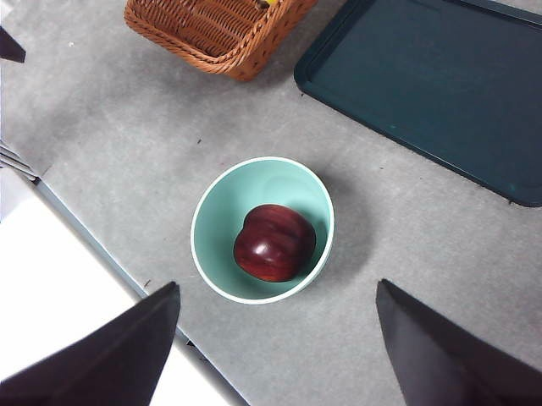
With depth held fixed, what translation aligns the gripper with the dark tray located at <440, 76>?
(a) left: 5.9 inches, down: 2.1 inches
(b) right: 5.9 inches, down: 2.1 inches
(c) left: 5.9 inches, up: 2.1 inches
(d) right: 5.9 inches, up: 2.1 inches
(d)
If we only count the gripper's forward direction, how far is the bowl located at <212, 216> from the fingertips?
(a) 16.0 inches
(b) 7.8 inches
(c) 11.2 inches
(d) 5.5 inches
(b)
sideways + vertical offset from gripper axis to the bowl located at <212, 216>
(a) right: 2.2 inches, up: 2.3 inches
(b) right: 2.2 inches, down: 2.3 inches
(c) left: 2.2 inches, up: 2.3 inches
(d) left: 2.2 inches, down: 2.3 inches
(d)
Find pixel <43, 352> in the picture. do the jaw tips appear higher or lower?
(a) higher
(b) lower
(a)
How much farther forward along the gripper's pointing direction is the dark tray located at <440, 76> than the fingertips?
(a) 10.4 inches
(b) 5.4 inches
(a)
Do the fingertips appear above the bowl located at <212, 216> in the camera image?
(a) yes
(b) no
(b)
